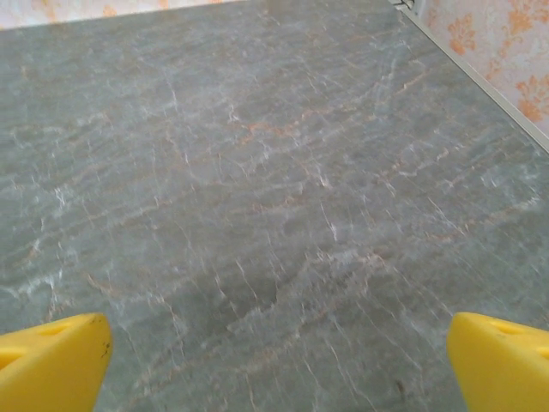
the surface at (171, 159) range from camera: 10.1 inches
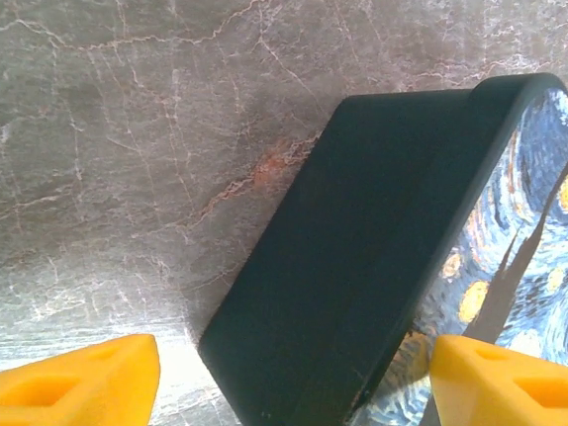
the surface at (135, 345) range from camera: 3.3 inches
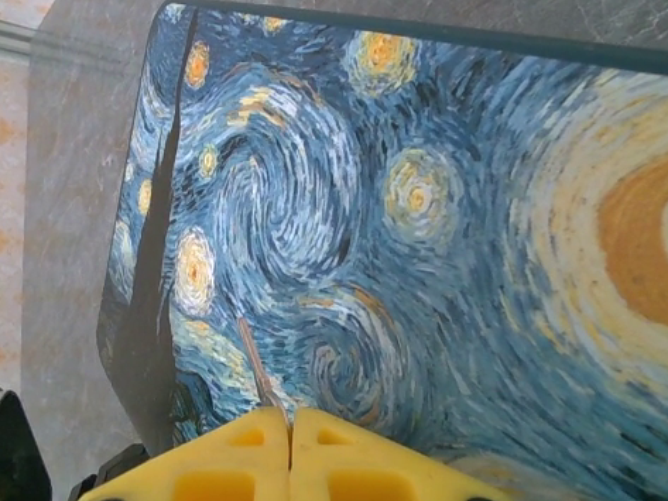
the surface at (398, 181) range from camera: 3.7 inches
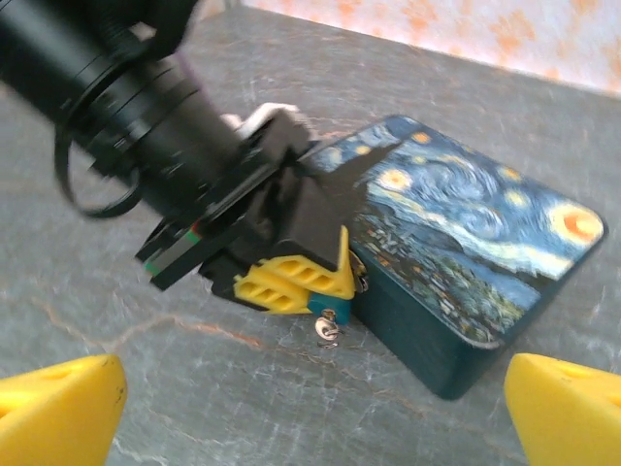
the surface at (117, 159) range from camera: 6.1 inches
